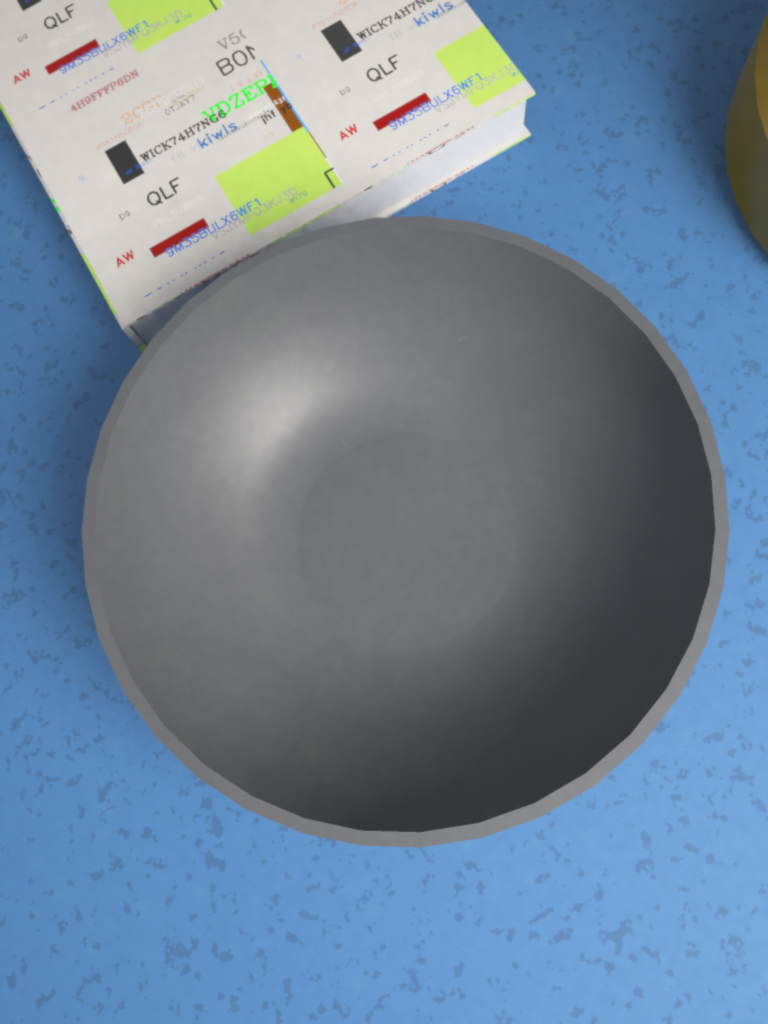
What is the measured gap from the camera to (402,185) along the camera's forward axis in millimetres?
256

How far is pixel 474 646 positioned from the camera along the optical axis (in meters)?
0.226

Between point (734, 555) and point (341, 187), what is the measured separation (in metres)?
0.150

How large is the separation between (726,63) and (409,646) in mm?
204

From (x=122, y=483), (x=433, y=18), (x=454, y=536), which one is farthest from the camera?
(x=433, y=18)

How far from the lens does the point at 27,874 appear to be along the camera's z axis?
22.7 centimetres

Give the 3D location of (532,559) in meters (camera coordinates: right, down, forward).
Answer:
(0.040, 0.013, 0.230)

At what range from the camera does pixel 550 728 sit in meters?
0.202

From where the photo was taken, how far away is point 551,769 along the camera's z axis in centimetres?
18.9

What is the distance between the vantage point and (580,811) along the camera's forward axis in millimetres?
218

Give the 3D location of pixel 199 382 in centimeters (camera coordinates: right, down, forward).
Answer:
(-4.9, -3.4, 22.5)

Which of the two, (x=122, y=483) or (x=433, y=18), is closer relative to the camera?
(x=122, y=483)

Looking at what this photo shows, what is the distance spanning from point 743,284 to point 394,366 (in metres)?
0.104

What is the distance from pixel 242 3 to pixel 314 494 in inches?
6.11

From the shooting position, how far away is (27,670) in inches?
9.43

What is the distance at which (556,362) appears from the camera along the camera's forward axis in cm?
22.5

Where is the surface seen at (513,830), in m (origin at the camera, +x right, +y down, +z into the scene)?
(0.033, 0.081, 0.219)

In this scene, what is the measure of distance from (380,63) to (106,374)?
0.124 m

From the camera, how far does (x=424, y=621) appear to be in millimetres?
229

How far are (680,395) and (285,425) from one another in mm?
105

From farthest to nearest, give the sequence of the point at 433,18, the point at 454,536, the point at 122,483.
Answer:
the point at 433,18
the point at 454,536
the point at 122,483
